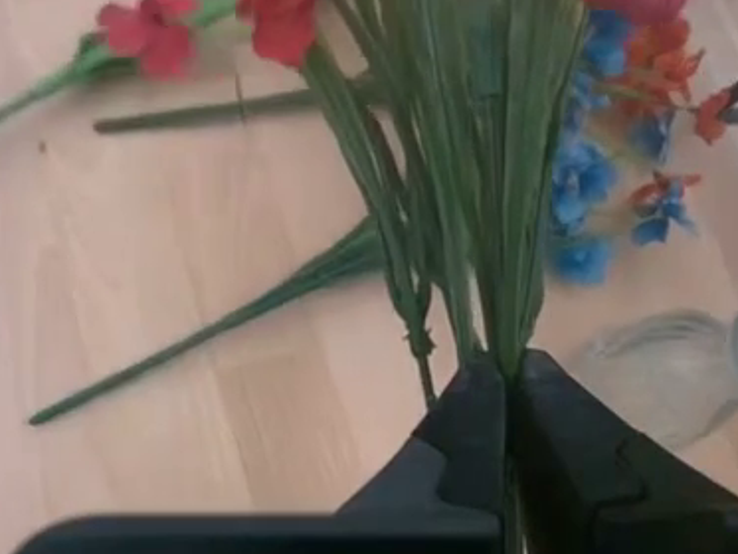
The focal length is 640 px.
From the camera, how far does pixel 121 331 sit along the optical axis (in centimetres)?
27.1

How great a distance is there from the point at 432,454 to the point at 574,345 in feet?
0.866

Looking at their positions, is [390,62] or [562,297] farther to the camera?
[562,297]

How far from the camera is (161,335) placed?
0.274 meters

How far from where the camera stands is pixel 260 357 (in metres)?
0.280

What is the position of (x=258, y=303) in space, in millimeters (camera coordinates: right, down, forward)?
(-48, 12, 286)

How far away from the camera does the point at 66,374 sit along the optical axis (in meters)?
0.262

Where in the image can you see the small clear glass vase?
(693,370)

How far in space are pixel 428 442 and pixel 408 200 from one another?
0.049 meters

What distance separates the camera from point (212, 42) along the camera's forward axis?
319 mm

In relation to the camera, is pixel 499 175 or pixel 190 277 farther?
pixel 190 277

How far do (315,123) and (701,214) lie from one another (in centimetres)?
22.7

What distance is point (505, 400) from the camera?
0.281 ft

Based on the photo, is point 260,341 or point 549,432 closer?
point 549,432

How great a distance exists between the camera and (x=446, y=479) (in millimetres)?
64

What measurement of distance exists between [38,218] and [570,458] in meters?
0.266

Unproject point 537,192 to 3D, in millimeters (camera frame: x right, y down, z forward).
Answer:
(28, -14, 105)

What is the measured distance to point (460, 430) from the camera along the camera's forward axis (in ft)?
0.249
